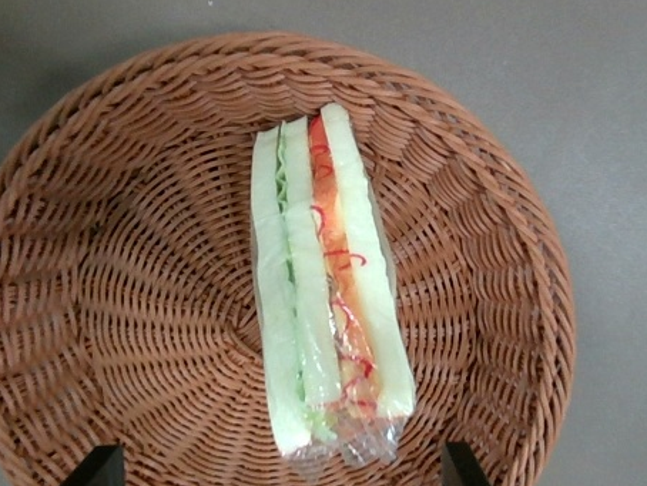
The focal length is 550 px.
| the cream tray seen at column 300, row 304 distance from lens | no cream tray visible |
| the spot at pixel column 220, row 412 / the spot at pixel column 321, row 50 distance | 203 mm |
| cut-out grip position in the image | no cut-out grip in this image |
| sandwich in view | yes |
